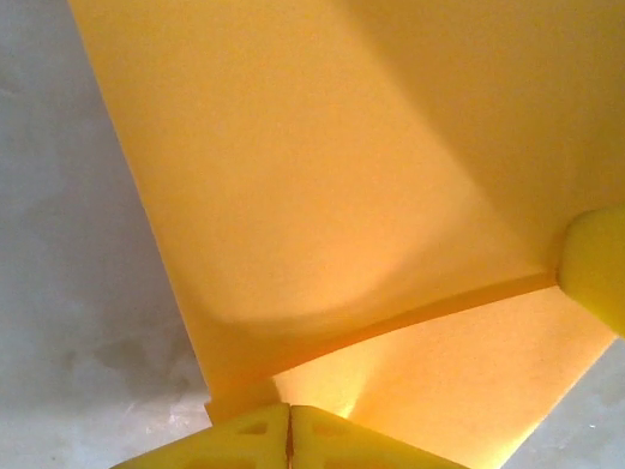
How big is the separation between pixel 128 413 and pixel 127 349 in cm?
1.6

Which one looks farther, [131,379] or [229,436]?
[131,379]

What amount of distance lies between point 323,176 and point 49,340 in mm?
68

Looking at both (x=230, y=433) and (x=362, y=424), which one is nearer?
(x=230, y=433)

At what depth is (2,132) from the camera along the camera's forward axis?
0.088 metres

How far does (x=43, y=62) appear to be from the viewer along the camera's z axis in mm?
88

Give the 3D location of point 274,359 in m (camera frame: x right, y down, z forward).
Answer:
(-0.008, 0.025, 0.095)

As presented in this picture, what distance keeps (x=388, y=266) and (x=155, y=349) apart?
0.054 meters

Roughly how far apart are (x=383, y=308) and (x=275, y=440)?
36 millimetres

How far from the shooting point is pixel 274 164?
0.299 feet

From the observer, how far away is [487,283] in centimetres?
9.8

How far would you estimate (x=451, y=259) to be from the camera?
0.097 metres

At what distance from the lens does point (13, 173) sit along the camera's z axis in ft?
0.296

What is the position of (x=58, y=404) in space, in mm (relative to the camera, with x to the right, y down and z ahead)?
(-57, 38, 100)

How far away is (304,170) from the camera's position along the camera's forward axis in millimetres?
92

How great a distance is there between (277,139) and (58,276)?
0.054 meters

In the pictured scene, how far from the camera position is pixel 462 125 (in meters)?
0.099

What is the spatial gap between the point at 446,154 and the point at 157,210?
60 millimetres

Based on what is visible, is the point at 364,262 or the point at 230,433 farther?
the point at 364,262

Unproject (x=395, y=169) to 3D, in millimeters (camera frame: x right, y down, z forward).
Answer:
(16, -13, 96)

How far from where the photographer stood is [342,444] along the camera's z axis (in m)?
0.072
